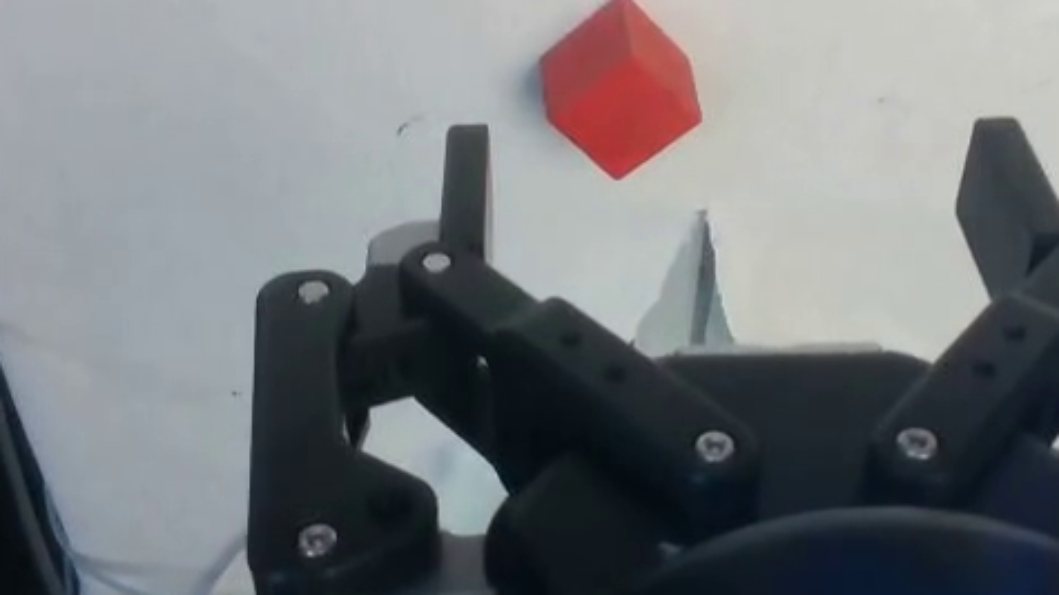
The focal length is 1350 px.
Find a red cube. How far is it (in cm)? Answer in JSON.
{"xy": [618, 88], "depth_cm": 57.1}
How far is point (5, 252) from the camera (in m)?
0.69
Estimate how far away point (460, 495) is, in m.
0.83
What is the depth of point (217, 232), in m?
0.68
